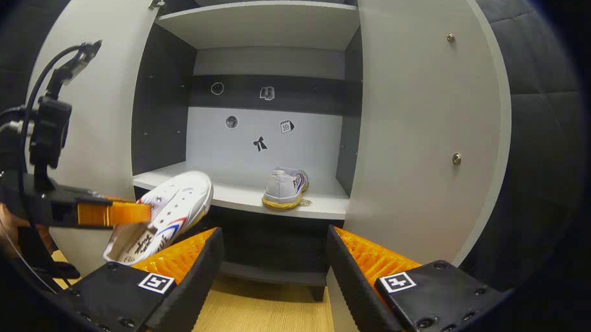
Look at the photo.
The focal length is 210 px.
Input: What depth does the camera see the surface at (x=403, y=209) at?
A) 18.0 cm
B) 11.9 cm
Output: A) 18.0 cm
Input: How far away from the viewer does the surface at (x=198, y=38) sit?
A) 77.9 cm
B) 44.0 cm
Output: B) 44.0 cm
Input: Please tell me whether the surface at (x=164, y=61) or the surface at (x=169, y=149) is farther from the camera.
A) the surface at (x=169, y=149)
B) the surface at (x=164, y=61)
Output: A) the surface at (x=169, y=149)
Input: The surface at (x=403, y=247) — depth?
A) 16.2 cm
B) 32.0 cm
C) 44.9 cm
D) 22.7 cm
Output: A) 16.2 cm
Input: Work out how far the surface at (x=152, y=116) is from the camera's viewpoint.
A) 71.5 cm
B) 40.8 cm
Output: B) 40.8 cm
